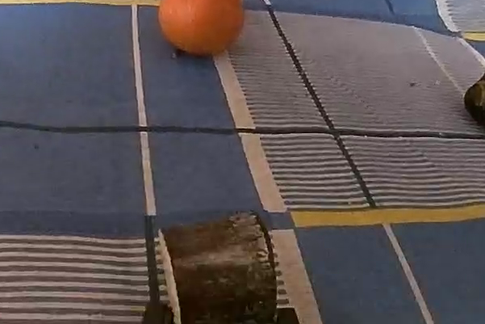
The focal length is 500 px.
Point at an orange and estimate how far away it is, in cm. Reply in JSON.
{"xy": [200, 14], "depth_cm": 20.5}
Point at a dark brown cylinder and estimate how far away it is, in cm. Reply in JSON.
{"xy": [221, 278], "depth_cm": 10.7}
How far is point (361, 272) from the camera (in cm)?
14.8
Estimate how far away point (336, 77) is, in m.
0.230
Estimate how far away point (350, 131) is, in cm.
20.2
